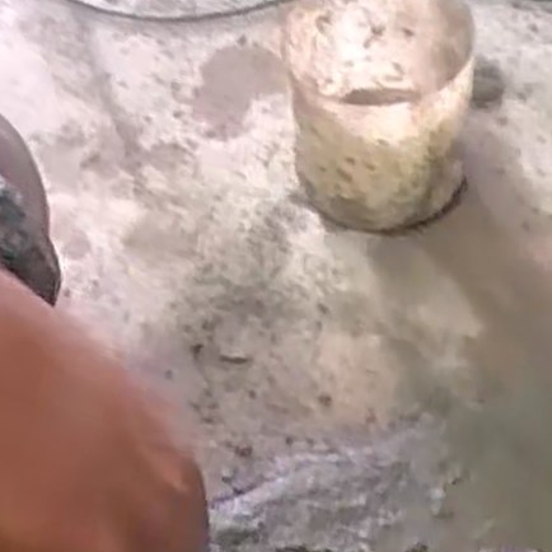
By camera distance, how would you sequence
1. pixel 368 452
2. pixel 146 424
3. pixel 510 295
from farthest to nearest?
pixel 510 295 > pixel 368 452 > pixel 146 424

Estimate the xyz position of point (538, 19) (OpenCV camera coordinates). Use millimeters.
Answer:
(278, -272, 993)

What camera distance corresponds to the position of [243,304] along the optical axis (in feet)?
2.716

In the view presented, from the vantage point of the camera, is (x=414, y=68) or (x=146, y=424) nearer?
(x=146, y=424)

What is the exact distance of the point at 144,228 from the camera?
0.907 meters

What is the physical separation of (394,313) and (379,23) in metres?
0.250

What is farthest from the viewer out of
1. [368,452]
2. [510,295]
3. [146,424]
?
[510,295]

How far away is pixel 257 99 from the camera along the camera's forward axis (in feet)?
3.155

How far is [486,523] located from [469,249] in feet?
0.876

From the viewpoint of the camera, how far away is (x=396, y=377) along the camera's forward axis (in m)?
0.769

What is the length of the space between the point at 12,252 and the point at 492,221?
2.163 feet

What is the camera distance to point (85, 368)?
24.2 centimetres

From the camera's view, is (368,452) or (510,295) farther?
(510,295)

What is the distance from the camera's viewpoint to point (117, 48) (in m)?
1.034

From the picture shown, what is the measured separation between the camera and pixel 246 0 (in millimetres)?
1085

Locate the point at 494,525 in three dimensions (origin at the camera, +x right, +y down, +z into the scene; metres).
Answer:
(0.151, 0.173, 0.666)

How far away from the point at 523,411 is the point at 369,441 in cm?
11.9

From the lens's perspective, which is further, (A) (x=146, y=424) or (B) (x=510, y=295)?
(B) (x=510, y=295)

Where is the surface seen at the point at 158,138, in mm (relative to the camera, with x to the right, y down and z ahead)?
(-112, -134, 950)

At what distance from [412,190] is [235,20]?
0.338 metres

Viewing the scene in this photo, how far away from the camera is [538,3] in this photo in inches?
39.50

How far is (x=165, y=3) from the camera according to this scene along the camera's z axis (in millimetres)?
1086
